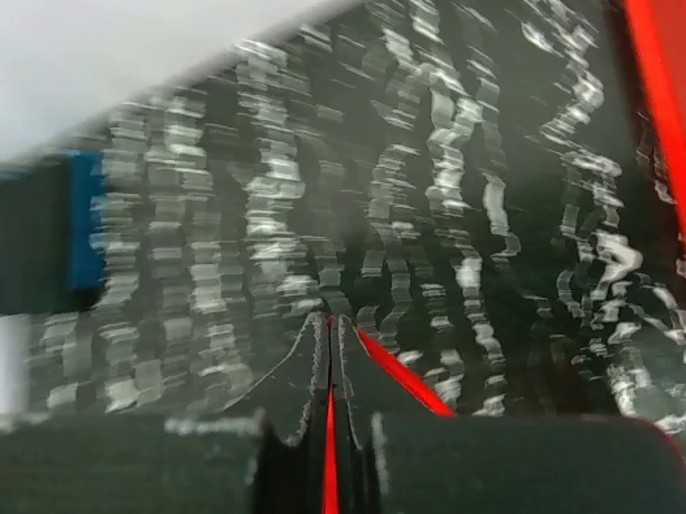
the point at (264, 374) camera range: 565 millimeters
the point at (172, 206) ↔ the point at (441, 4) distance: 405 millimeters
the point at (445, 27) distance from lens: 525 millimeters
